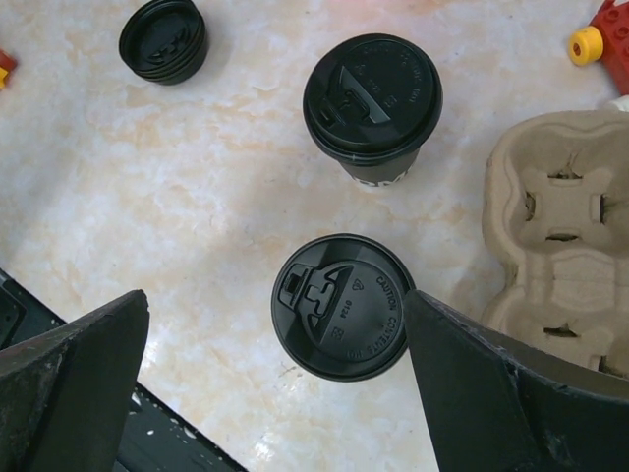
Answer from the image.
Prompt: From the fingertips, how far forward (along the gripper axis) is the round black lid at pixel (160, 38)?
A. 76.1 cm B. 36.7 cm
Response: B

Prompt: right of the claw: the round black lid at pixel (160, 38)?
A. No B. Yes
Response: A

